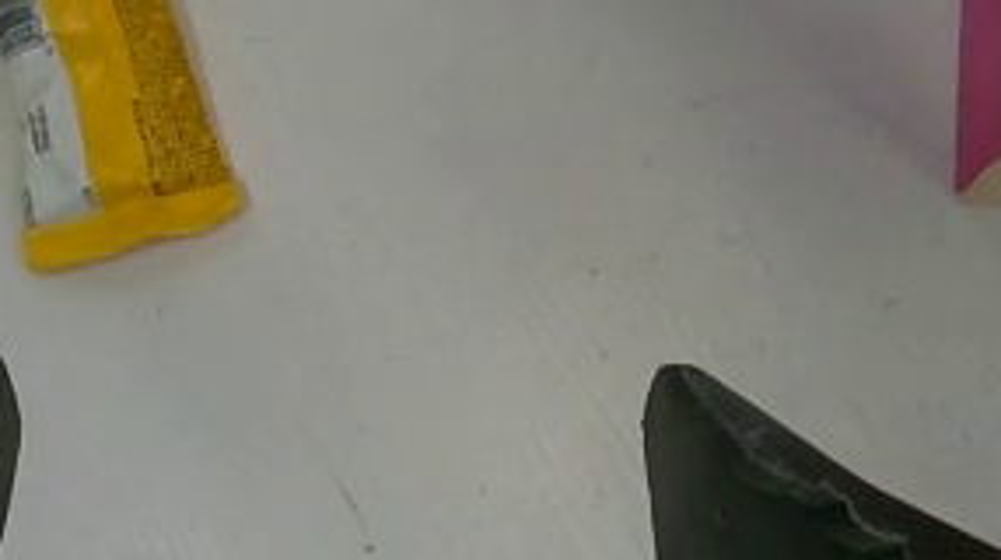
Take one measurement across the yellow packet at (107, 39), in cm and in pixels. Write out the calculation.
Real size ≈ 5.1 cm
Edge pixels: (5, 64), (179, 22)
Apparent size = √((179 − 5)² + (64 − 22)²) = 179 px
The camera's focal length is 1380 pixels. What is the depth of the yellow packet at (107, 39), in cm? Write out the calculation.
Depth = focal length × real size / apparent size = 1380 × 5.1 / 179 = 39.3 cm
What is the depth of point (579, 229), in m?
0.389
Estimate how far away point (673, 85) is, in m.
0.396
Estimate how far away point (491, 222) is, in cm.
39.2
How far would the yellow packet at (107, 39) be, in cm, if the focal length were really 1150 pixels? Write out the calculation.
Depth = focal length × real size / apparent size = 1150 × 5.1 / 179 = 32.8 cm
